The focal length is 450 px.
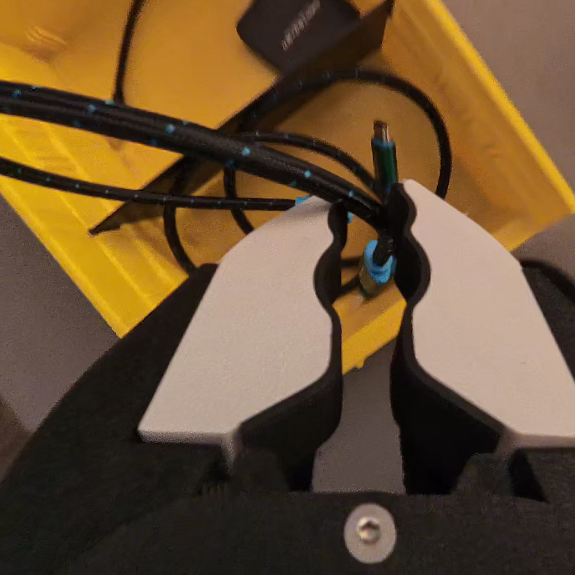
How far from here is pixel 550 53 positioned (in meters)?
0.248

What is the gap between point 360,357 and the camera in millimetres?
273

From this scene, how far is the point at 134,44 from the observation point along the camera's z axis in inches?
11.82

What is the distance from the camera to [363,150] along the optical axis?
0.287 m

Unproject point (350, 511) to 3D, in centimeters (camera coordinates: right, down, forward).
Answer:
(0.8, 2.5, 5.5)

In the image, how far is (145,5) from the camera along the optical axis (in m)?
0.292

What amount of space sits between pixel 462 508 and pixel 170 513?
33 millimetres

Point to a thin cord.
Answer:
(135,10)

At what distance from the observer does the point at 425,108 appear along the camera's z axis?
22.1cm

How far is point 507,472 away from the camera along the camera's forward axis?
5.9 centimetres

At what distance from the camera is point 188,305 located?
91 millimetres

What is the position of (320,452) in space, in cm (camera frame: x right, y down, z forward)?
(3.1, 11.6, 34.7)

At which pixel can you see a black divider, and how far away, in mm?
(247, 120), 231 mm
